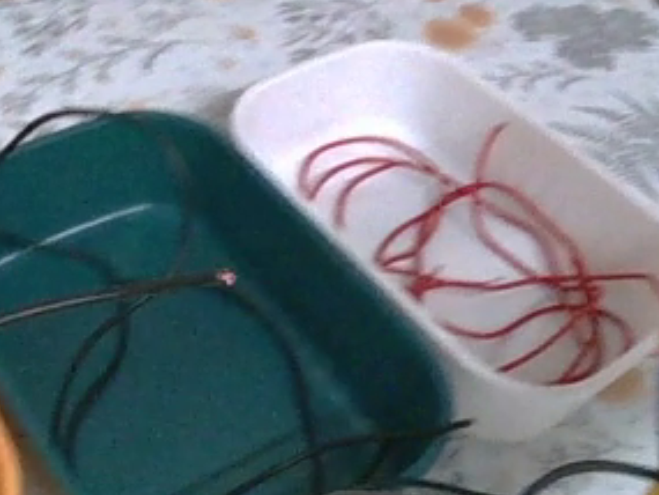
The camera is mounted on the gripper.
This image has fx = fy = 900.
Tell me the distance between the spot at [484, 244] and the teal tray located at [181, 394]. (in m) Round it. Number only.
0.21
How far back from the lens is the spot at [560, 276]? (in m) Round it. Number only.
0.52
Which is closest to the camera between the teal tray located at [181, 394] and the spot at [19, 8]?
teal tray located at [181, 394]
